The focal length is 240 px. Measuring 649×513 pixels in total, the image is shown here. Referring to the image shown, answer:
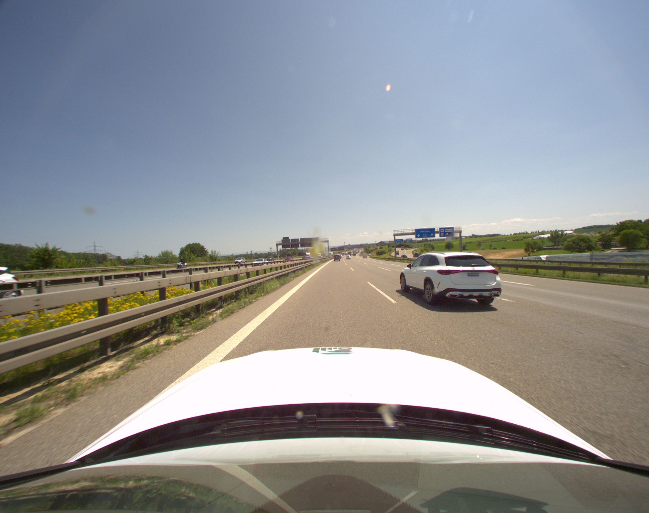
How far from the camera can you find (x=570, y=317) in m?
5.82

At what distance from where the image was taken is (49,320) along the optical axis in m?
4.50

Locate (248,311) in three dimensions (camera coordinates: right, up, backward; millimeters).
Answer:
(-2324, -1609, -7033)

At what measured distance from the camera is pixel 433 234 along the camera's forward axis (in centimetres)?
6463

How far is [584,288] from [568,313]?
694 cm

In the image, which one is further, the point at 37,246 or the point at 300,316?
the point at 37,246

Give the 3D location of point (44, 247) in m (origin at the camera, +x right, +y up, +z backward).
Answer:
(-32.40, 0.84, -27.64)

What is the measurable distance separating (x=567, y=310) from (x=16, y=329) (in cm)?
1165

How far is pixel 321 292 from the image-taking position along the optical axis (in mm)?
10666

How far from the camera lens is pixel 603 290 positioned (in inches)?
398

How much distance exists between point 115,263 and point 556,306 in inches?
1804

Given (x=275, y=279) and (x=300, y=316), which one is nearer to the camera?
(x=300, y=316)

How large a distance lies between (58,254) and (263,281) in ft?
111

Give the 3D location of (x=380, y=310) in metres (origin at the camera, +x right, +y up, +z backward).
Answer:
(1.47, -1.55, -6.95)

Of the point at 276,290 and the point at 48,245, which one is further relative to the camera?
the point at 48,245

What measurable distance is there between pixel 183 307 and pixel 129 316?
145 centimetres

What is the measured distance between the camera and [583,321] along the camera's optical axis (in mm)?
5482

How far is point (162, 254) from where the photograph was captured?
163ft

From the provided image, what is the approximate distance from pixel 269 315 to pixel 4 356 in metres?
4.37

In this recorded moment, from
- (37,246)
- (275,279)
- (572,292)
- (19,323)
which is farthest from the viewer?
(37,246)

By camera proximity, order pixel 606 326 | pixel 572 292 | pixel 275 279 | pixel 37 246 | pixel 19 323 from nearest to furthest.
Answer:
pixel 19 323, pixel 606 326, pixel 572 292, pixel 275 279, pixel 37 246

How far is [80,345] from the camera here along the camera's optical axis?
310 centimetres

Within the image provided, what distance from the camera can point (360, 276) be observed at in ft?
61.9
